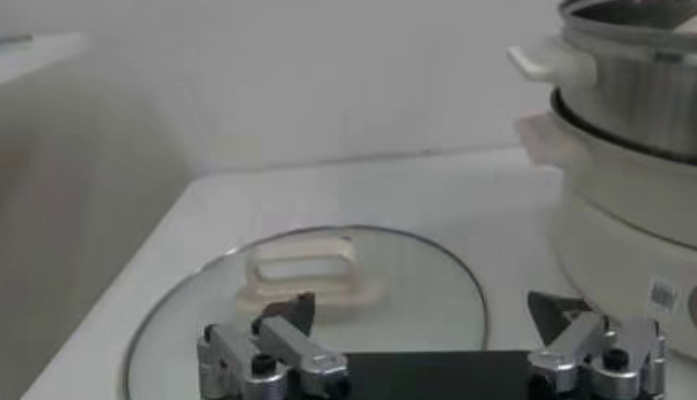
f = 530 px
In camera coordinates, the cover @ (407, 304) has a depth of forty-five centimetres.
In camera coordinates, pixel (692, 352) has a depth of thirty-three centimetres.
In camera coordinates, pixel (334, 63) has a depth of sixty-eight centimetres.
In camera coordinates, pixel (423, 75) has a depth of sixty-eight centimetres.
